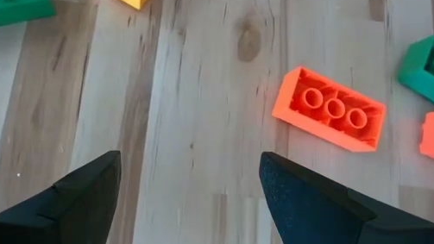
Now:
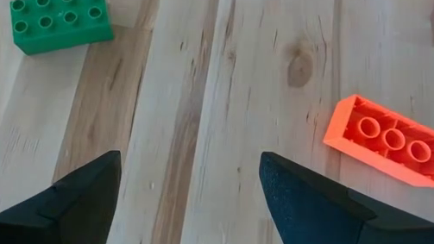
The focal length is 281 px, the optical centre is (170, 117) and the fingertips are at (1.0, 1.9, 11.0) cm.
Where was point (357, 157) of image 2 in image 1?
[303, 128]
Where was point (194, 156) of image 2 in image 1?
[146, 133]
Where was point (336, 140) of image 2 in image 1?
[283, 112]
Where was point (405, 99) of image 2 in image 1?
[346, 70]
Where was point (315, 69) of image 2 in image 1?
[264, 43]
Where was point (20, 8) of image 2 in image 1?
out of view
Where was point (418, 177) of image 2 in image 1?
[357, 143]
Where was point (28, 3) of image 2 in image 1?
out of view
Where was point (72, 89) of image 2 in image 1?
[10, 70]
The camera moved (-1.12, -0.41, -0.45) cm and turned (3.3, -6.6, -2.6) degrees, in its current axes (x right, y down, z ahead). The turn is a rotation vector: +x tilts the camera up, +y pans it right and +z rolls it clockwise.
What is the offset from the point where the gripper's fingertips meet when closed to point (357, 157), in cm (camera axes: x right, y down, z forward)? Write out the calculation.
In image 1: (303, 128)
Lens distortion: small, but the parallax is too slight for a reliable depth
Depth ≈ 17.8 cm
Right of the camera ≈ 12.0 cm
Down from the camera ≈ 2.6 cm
Offset = (right, down, depth) - fingertips = (12.0, 2.6, 17.8) - (1.0, 1.9, 11.0) = (11.0, 0.7, 6.8) cm
Between the fingers? no
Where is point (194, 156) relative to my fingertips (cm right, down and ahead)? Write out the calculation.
In image 1: (146, 133)
Lens distortion: small
With the camera's turn undone = (146, 133) rotated by (-3.3, 6.6, 2.6) degrees = (177, 149)
Shift in x = 177 - 194 = -17 px
Pixels from centre = 177 - 170 = 7 px
Depth = (focal length · move right - pixels from centre · move ahead) / shift = (281 · (-1.12) - 7 · (-0.45)) / (-17) = (-314.72 - (-3.15)) / (-17) = -311.57 / (-17) = 18.3 cm
Right of the camera = (x - centre x) · depth / focal length = (194 - 170) · 18.3 / 281 = 1.6 cm
Down from the camera = (y - centre y) · depth / focal length = (156 - 117) · 18.3 / 281 = 2.5 cm
Offset = (right, down, depth) - fingertips = (1.6, 2.5, 18.3) - (1.0, 1.9, 11.0) = (0.6, 0.6, 7.3) cm
Between the fingers? no
